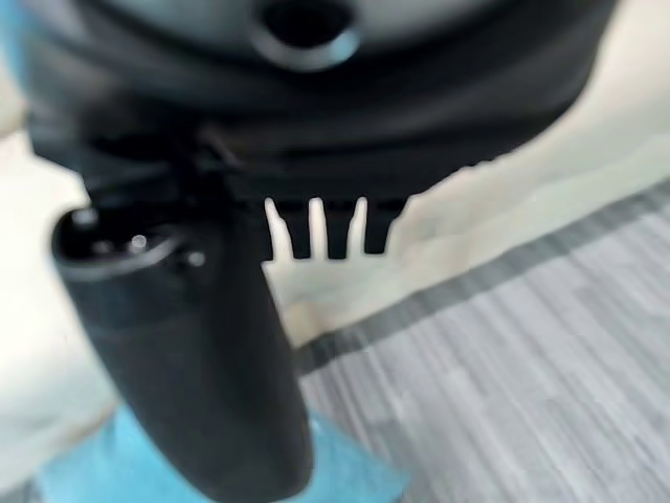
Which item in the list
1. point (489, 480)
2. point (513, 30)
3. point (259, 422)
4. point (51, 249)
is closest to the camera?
point (513, 30)

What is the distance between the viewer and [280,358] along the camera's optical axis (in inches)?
3.57

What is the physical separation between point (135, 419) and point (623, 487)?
0.637 meters

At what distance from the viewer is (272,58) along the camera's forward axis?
4.1cm

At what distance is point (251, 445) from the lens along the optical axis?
0.088m

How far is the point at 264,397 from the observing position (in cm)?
8.6

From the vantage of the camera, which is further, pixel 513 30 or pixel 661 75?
pixel 661 75

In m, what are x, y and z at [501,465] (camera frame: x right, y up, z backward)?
(0.257, -0.312, -0.485)

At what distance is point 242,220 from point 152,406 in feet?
0.159

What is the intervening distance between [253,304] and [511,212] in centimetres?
43.5

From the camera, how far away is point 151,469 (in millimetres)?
362

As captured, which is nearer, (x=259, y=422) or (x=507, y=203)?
(x=259, y=422)

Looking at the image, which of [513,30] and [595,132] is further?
[595,132]

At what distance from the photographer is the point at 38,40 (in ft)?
0.132

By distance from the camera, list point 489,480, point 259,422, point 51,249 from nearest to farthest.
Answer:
point 51,249, point 259,422, point 489,480

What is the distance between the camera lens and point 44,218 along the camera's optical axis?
1.557ft

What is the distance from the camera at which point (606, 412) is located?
476mm

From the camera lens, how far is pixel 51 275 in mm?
406

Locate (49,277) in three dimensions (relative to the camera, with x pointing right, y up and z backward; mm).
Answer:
(-365, -19, -404)

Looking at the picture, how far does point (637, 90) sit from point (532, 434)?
0.477m

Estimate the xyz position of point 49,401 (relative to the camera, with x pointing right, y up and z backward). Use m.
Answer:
(-0.342, -0.167, -0.377)

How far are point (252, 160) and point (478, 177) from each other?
0.351 metres

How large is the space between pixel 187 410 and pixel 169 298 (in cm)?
3.1
